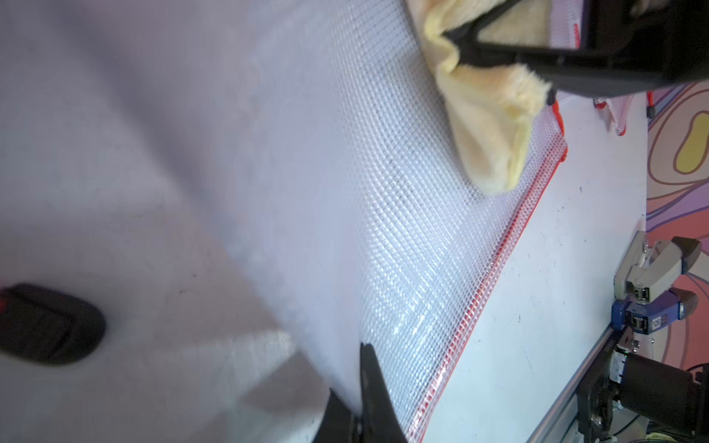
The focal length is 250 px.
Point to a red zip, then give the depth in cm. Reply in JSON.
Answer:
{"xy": [495, 268], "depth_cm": 16.8}

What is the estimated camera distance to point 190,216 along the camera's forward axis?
0.07m

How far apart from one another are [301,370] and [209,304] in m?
0.04

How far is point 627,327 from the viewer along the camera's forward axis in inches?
13.11

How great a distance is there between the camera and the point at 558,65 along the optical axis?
0.10 metres

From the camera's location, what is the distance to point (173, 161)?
0.07m

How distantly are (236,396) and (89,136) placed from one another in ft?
0.28

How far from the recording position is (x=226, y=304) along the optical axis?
0.268 ft

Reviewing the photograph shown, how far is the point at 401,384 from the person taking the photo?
4.86 inches

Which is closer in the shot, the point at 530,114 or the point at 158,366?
the point at 158,366

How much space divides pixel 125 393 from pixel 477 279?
166mm

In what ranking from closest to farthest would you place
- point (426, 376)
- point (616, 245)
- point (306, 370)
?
point (306, 370)
point (426, 376)
point (616, 245)

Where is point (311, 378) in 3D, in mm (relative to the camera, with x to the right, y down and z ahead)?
(-18, 61, 100)

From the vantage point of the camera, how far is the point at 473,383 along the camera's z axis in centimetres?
16.1

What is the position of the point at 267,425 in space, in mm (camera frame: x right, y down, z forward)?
(-32, 72, 91)

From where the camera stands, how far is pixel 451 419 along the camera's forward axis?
15.0 centimetres

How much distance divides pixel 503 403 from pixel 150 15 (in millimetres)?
274

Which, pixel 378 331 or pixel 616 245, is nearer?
pixel 378 331
